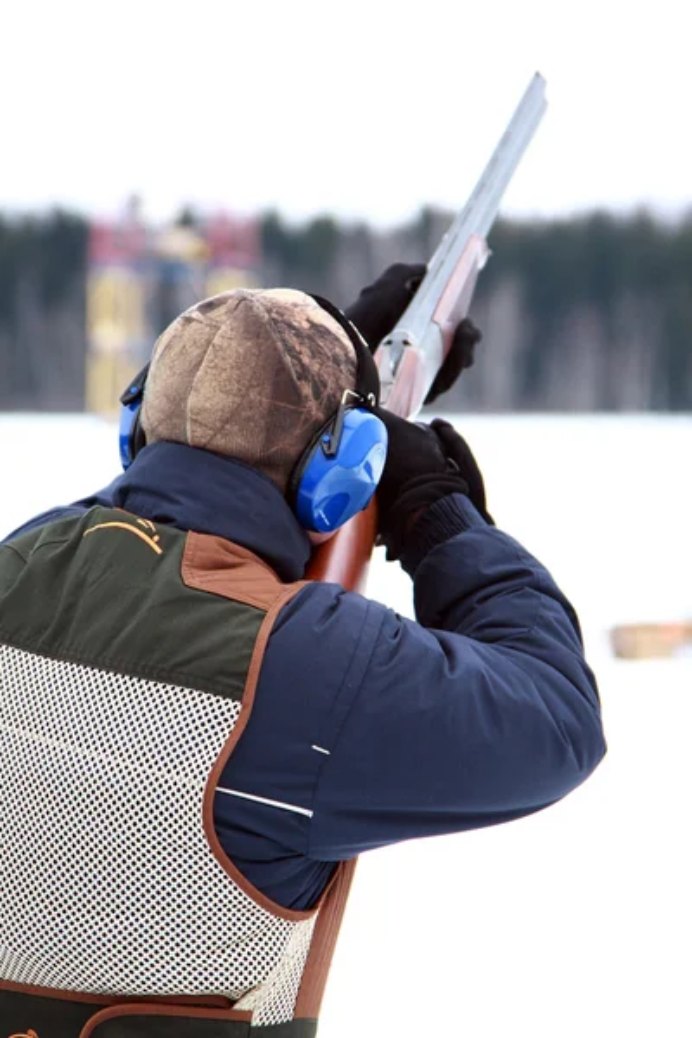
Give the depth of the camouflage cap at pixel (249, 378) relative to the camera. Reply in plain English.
From the lens, the camouflage cap at pixel (249, 378) is about 1.35 m away.
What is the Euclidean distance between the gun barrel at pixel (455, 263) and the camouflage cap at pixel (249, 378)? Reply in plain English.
In the real scene, the gun barrel at pixel (455, 263) and the camouflage cap at pixel (249, 378) are separated by 0.83 m, point to point.
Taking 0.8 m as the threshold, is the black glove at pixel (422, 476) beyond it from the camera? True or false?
True.
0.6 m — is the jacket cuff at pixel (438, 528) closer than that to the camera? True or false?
False.
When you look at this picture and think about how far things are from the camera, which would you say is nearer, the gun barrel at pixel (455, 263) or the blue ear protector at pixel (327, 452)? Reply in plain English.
Of the gun barrel at pixel (455, 263) and the blue ear protector at pixel (327, 452), the one in front from the camera's view is the blue ear protector.
